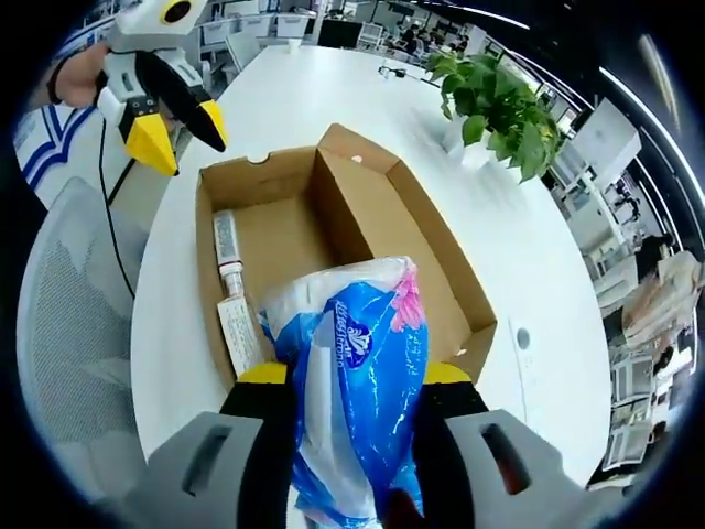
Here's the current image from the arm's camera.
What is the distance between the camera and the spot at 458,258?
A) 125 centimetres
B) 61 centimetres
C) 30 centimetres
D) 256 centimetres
C
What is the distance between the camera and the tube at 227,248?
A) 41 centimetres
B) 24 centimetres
B
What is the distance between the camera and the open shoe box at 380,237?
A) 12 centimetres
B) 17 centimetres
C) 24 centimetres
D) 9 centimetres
C
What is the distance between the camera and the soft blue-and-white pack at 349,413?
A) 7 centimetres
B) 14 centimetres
A
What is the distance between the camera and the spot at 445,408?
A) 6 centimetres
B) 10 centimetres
A
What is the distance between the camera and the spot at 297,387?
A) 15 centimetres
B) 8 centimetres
B
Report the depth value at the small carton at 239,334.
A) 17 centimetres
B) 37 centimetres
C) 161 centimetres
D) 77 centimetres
A
